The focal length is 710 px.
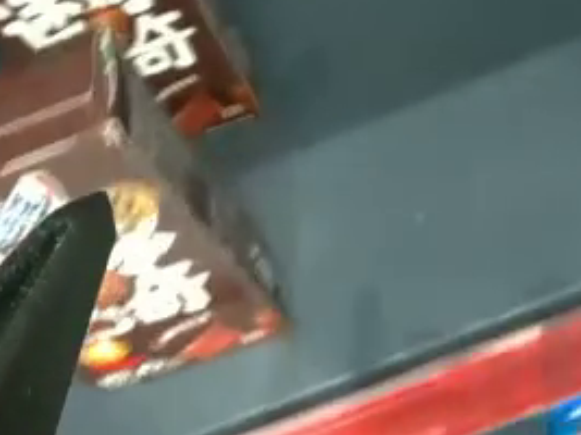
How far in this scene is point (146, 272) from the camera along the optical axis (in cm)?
25.8

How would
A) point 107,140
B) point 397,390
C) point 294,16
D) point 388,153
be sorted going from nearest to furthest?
point 107,140, point 397,390, point 388,153, point 294,16

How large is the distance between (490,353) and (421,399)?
3.5 cm

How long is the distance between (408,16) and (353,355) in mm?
191

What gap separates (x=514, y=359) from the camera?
0.288 metres

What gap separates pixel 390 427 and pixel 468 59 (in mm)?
187

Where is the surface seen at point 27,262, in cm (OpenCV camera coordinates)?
(-3.8, 0.7, 10.6)

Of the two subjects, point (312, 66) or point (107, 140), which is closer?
point (107, 140)

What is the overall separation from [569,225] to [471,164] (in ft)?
0.179

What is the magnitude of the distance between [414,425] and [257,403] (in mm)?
69

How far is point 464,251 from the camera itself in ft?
1.019

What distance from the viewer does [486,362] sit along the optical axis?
288 mm

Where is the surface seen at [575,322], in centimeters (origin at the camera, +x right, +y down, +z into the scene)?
(11.8, 4.3, 28.2)

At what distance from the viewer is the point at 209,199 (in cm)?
26.7

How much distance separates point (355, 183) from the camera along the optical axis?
1.135 feet

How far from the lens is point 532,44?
35.3cm

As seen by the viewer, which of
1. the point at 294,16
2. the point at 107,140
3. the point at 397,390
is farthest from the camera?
the point at 294,16

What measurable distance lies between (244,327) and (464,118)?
0.481 feet

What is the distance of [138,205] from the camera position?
22.8 centimetres

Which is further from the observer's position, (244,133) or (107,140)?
(244,133)

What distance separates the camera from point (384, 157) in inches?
13.72

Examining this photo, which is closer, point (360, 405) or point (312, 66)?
point (360, 405)

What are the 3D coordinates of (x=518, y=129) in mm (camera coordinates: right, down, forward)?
(109, -41, 332)
